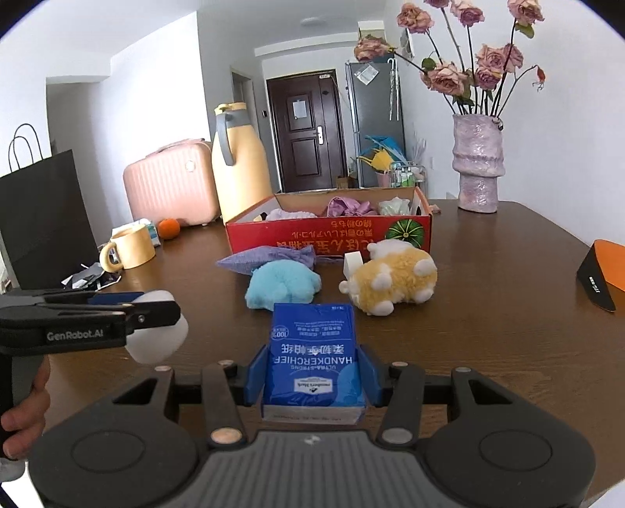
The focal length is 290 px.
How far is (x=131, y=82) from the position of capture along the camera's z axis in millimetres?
2292

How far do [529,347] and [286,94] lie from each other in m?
5.086

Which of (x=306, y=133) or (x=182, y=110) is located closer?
(x=182, y=110)

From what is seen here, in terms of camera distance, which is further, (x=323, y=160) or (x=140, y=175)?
(x=323, y=160)

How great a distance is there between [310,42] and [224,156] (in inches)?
174.12

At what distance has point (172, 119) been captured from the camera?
2.512 metres

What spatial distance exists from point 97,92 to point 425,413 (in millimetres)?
4359

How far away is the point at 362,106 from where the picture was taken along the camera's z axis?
2724 millimetres

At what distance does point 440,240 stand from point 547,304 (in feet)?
0.800

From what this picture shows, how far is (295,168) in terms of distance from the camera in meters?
4.729

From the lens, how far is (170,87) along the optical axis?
2334 mm

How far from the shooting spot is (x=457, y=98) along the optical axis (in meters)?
0.496

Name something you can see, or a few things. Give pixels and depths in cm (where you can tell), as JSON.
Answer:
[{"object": "black paper bag", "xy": [42, 219]}, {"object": "blue handkerchief pack", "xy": [312, 360], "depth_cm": 13.9}]

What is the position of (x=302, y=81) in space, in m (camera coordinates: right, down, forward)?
(-0.179, -3.282, 4.001)

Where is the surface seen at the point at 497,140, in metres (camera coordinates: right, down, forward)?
(0.427, -0.325, 0.516)

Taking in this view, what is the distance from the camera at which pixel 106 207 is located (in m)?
3.102

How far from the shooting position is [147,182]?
703 millimetres

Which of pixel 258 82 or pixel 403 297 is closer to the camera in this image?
pixel 403 297
